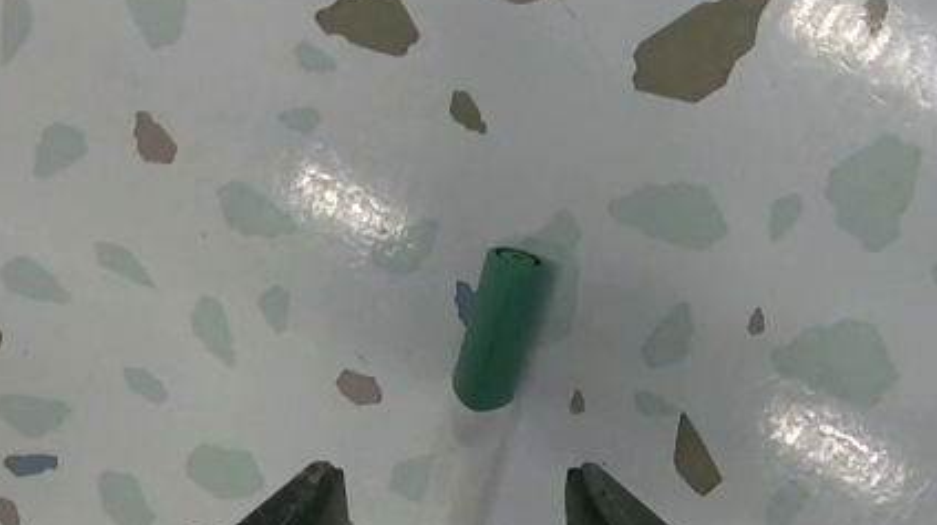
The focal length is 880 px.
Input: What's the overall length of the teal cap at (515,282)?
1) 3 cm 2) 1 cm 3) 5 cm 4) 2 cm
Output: 1) 3 cm
